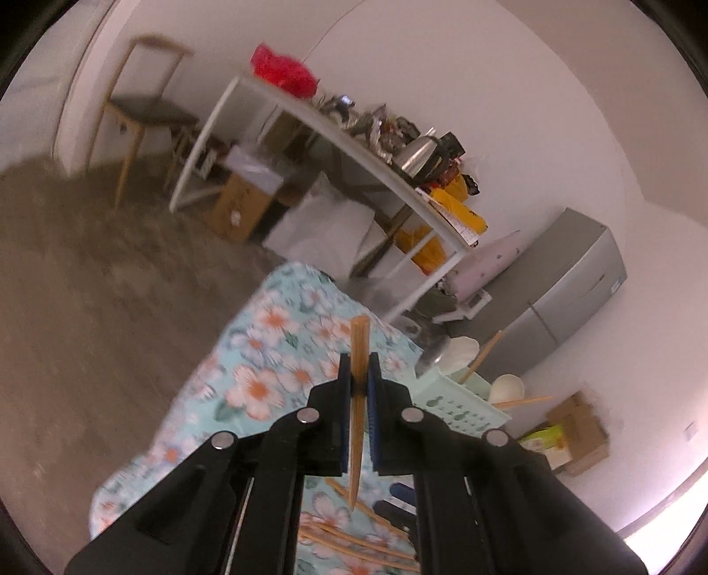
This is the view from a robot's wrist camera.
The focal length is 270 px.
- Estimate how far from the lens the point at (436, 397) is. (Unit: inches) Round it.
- 12 in
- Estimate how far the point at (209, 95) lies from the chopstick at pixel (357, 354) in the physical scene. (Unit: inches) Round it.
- 74 in
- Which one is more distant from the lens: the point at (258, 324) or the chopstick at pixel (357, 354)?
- The point at (258, 324)
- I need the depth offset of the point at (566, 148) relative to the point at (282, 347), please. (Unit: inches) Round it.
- 46 in
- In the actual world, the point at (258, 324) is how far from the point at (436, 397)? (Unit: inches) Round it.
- 10 in
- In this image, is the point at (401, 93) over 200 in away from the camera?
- No
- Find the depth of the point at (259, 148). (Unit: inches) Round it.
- 45 in
